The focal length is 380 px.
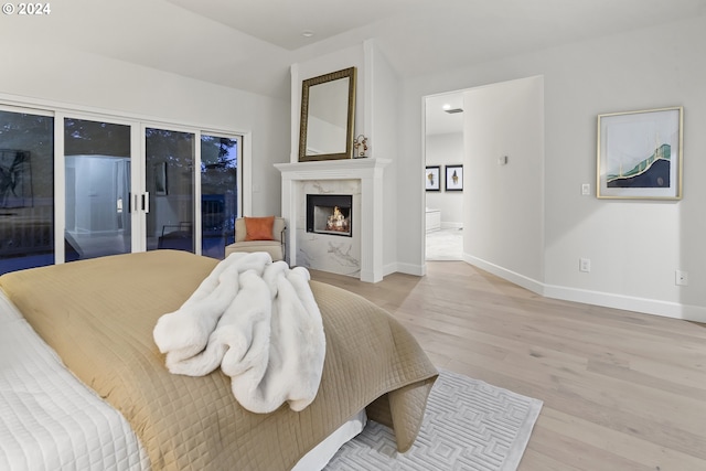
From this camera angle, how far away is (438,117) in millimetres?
8461

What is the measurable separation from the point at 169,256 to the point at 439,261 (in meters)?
4.29

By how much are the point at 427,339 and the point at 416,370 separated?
128 centimetres

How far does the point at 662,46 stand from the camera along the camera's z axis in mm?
3244

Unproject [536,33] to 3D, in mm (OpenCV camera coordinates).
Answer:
(1793, -1971, 3701)

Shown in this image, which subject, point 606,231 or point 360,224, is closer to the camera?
point 606,231

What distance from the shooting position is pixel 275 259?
4797mm

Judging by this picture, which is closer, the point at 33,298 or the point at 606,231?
the point at 33,298

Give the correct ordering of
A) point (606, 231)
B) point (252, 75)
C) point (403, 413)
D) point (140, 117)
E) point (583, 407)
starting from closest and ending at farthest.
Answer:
point (403, 413), point (583, 407), point (606, 231), point (140, 117), point (252, 75)

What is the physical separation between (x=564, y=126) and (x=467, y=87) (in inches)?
47.0

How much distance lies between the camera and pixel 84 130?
4105mm

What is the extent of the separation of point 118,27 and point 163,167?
1588 millimetres

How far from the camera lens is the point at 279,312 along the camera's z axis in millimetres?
1281

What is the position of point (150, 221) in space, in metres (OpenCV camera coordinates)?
(-2.51, -0.18, 4.70)

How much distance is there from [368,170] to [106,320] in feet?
11.6

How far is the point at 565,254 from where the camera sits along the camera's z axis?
12.6 feet

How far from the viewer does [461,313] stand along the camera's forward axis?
11.3 ft

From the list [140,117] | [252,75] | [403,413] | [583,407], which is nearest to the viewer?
[403,413]

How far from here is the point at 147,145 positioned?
4.61 meters

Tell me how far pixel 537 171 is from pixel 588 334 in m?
1.86

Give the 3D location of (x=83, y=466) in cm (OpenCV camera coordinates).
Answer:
(-55, 47, 78)

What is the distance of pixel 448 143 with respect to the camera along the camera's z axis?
10289 mm

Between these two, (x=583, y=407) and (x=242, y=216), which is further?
(x=242, y=216)
